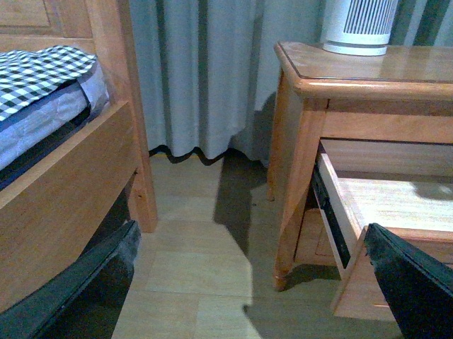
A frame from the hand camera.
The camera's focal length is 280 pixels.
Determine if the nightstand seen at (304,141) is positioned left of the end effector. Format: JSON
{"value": false}
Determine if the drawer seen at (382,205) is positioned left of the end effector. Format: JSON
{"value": false}
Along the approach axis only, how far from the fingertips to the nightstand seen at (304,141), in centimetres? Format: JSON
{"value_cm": 33.2}
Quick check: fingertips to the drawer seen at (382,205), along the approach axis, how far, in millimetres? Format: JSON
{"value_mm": 245}
